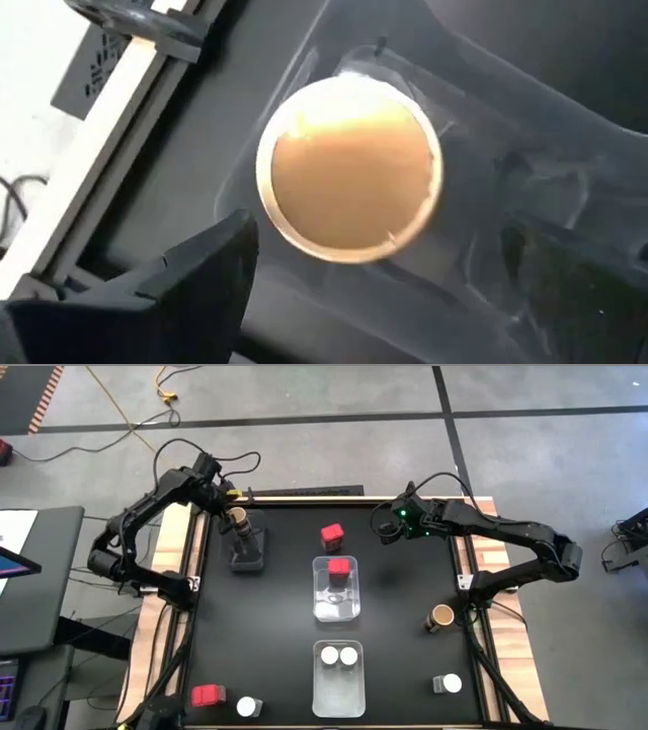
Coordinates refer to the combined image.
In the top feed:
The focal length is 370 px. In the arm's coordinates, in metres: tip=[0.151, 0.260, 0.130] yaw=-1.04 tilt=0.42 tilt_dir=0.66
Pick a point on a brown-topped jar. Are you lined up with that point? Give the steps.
Brown-topped jar: pixel (350, 168)
Where the gripper would land: (377, 224)
Error right in the picture ≈ -0.008 m
Error up in the picture ≈ 0.018 m
Picture right, in the arm's axes = (cos(yaw), sin(yaw)) = (cos(-1.04), sin(-1.04)) = (0.506, -0.862)
Picture up, in the arm's axes = (-sin(yaw), cos(yaw)) = (0.862, 0.506)
Move = error right × picture right + error up × picture up = -0.008 × (0.506, -0.862) + 0.018 × (0.862, 0.506) = (0.011, 0.016) m
Target = tip + move = (0.151, 0.260) + (0.011, 0.016) = (0.162, 0.276) m
Length of the move = √(0.011² + 0.016²) = 0.019 m
Lined up (within 0.02 m)? 0.019 < 0.02, so yes
